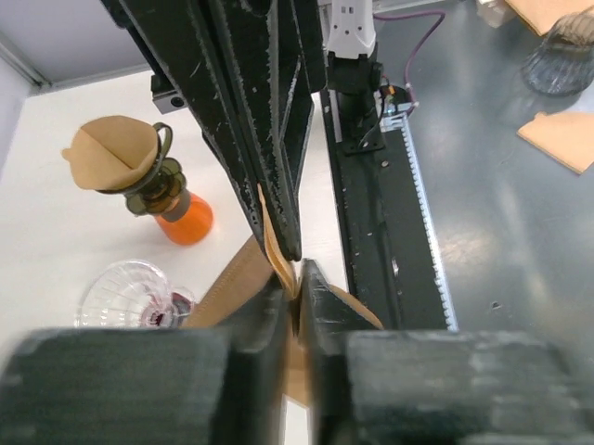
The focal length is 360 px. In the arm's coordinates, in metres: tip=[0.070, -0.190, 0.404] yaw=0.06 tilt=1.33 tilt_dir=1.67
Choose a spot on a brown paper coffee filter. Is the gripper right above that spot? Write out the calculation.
Brown paper coffee filter: at (112, 152)
Spot straight below the gripper: (295, 268)
Offset right in the picture ~ -0.281 m
Offset up in the picture ~ 0.244 m
Picture right, in the arm's axes = (cos(yaw), sin(yaw)) = (cos(0.06), sin(0.06)) = (0.998, 0.060)
Picture up, in the arm's axes = (-sin(yaw), cos(yaw)) = (-0.060, 0.998)
Move = offset right * picture right + offset up * picture up = -0.281 * (0.998, 0.060) + 0.244 * (-0.060, 0.998) = (-0.295, 0.227) m
New position = tip + move = (0.070, -0.190) + (-0.295, 0.227) = (-0.225, 0.037) m
Length of the move = sqrt((-0.295)**2 + 0.227**2) = 0.372 m
Lined up (within 0.02 m)? 0.372 >= 0.02, so no
